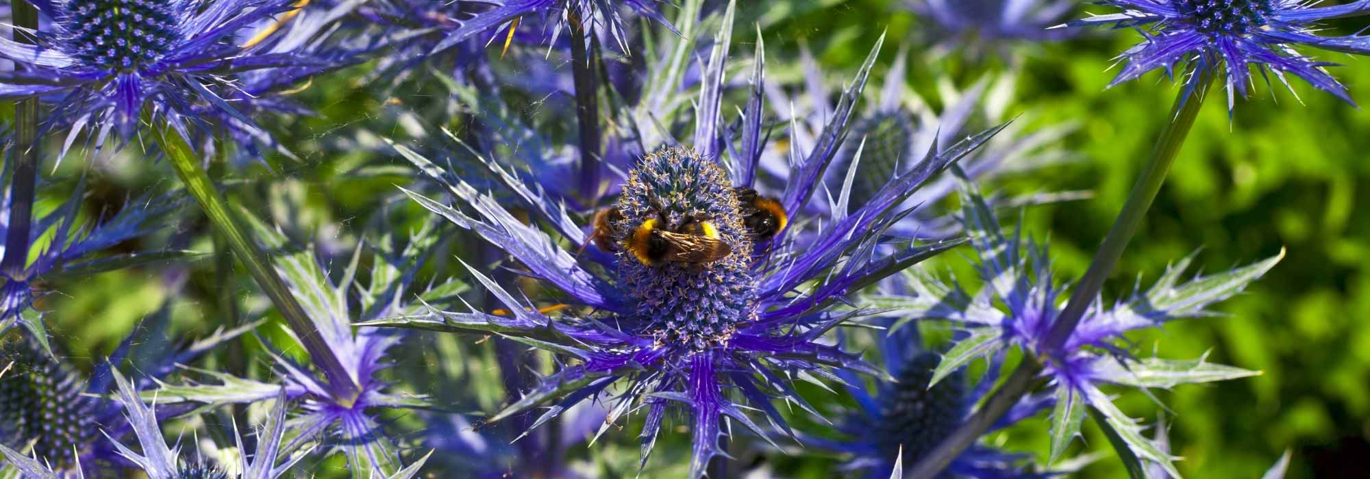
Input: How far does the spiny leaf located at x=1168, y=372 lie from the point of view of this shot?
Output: 23.6 centimetres
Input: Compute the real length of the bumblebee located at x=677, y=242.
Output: 1.6 centimetres
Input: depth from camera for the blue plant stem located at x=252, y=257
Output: 20.4 centimetres
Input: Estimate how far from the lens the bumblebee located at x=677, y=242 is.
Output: 19.7 centimetres
